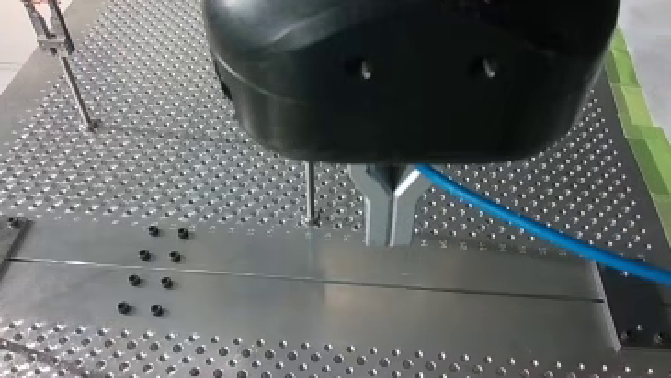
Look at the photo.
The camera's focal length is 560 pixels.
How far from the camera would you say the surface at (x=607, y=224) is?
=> Roughly 59.1 centimetres.
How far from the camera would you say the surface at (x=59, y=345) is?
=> Roughly 49.0 centimetres.
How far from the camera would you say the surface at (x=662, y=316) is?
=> Roughly 51.7 centimetres.
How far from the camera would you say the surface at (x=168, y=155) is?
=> Roughly 65.3 centimetres.
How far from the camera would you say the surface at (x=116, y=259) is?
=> Roughly 55.3 centimetres.
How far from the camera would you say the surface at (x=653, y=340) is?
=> Roughly 50.0 centimetres.
